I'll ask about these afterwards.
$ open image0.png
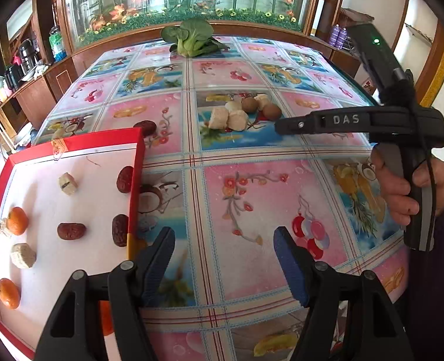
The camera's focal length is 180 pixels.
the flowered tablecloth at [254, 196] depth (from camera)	16.4 cm.
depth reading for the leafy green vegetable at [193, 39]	30.9 cm.
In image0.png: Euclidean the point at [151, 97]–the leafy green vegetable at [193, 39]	20.3 cm.
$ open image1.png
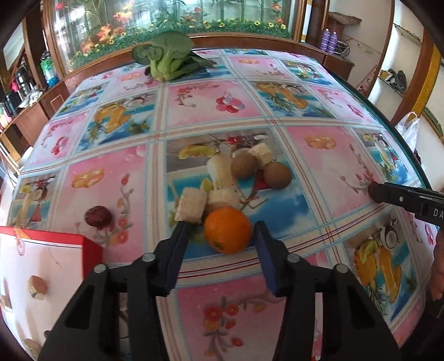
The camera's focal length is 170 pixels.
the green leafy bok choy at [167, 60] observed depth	23.5 cm.
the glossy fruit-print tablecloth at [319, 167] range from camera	16.3 cm.
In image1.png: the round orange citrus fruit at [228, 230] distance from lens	9.9 cm.
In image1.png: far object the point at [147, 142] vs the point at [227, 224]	The point at [147, 142].
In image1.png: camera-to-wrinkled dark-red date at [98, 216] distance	11.7 cm.
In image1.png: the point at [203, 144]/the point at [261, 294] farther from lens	The point at [203, 144].
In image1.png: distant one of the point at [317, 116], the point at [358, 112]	The point at [358, 112].
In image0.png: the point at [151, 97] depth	24.2 cm.
